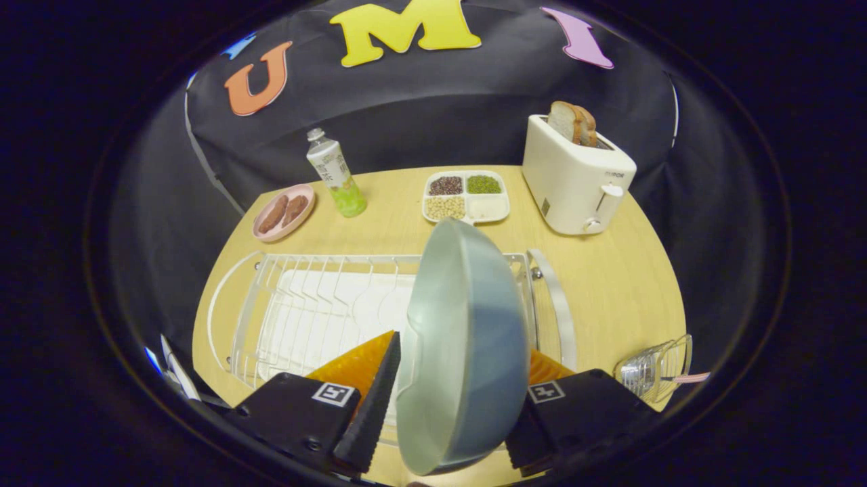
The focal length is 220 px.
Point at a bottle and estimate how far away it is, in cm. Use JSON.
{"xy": [326, 159], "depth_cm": 31.0}
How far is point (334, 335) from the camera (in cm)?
26.2
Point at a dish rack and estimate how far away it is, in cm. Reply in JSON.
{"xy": [326, 302], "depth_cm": 30.2}
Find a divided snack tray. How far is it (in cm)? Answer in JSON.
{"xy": [477, 214], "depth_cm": 40.0}
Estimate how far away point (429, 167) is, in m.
0.567
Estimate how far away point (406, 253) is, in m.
0.360
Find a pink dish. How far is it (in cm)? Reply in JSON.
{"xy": [299, 190], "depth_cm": 52.6}
